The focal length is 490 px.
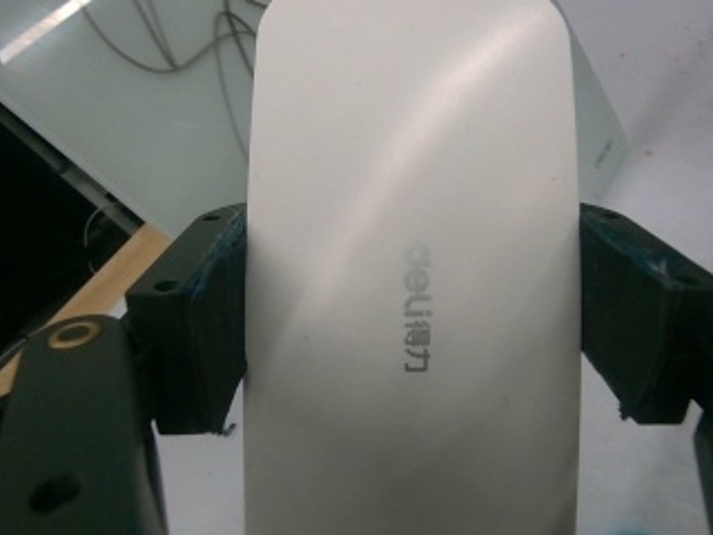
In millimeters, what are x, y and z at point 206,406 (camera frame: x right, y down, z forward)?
(-24, 22, 79)

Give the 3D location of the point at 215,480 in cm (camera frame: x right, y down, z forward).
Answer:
(-7.7, 11.6, 26.6)

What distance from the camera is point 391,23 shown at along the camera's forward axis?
0.10 meters

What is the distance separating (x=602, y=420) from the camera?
0.664 feet

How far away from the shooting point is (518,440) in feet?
0.30

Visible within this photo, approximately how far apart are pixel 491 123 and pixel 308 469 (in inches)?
2.97

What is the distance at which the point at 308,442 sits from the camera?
3.69 inches

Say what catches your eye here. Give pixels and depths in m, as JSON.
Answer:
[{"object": "eraser", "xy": [411, 268], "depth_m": 0.091}]

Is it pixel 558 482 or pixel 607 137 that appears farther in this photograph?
pixel 607 137

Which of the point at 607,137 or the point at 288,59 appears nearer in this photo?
the point at 288,59

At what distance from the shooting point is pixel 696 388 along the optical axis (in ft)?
0.23

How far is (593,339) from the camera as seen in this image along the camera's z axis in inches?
3.52

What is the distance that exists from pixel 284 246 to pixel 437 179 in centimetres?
3.2

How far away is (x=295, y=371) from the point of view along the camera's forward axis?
0.09m

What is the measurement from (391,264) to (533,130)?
3.8 centimetres

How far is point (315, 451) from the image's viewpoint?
94 mm

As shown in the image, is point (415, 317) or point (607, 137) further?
point (607, 137)

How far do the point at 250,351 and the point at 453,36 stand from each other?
0.07 m
